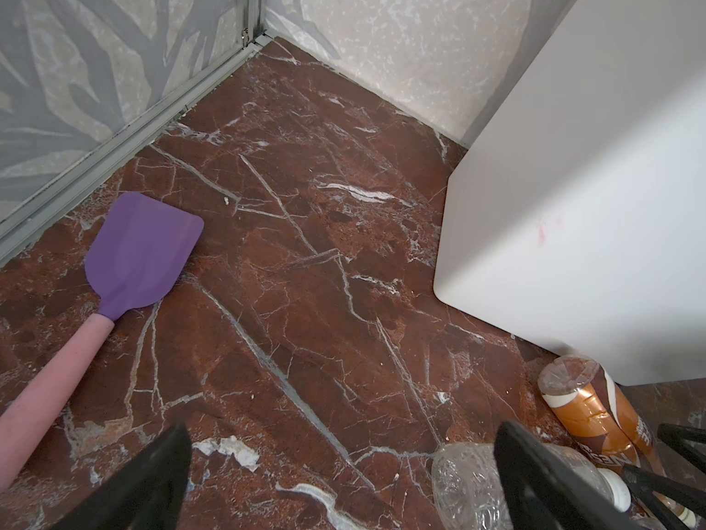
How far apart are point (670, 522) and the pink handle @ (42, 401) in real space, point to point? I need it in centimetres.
44.7

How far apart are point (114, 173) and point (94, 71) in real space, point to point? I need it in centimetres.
11.1

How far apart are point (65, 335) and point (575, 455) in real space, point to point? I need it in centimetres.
41.0

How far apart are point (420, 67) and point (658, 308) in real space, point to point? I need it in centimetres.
40.9

